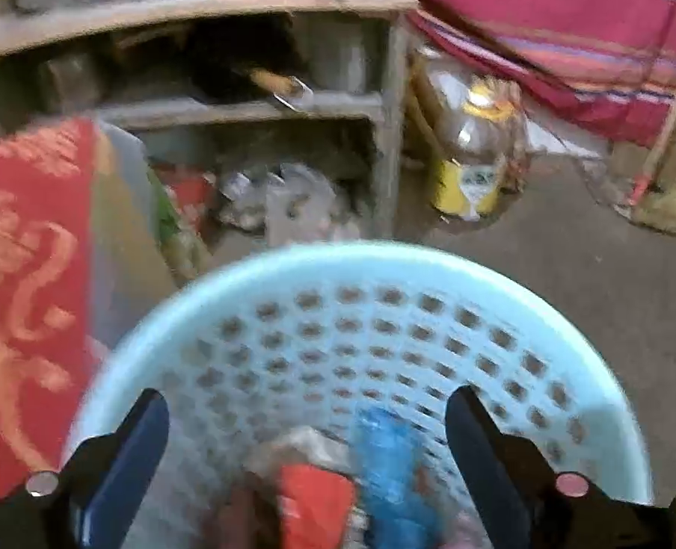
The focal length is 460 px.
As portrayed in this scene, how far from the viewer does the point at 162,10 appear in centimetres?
54.7

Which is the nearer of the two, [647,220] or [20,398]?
[20,398]

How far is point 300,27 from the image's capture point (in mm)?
733

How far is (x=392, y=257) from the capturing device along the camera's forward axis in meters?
0.248

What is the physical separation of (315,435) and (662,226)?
1242mm

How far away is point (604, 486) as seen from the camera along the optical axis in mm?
172

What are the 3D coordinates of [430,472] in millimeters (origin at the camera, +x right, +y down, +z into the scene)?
(70, 147, 317)

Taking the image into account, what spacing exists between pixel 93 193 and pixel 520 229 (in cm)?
98.5

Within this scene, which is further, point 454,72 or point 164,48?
point 454,72

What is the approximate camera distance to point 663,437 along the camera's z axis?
2.229 feet

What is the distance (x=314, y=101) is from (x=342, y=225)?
0.314 meters

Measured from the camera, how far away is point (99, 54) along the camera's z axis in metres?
0.709

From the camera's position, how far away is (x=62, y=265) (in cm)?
25.5

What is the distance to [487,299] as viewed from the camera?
9.47 inches

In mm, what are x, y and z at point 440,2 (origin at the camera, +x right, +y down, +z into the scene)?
(238, -603, 882)

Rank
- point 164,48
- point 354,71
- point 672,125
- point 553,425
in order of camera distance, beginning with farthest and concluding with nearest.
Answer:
point 672,125
point 164,48
point 354,71
point 553,425

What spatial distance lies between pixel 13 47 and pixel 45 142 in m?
0.377

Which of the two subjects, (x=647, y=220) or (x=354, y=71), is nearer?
(x=354, y=71)

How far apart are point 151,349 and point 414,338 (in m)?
0.156

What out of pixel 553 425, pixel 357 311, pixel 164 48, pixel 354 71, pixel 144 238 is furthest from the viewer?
pixel 164 48

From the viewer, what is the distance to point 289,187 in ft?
2.904

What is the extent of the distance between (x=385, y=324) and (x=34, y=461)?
208 mm

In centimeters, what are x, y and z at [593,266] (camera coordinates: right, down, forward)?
(61.9, -1.8, 99.2)
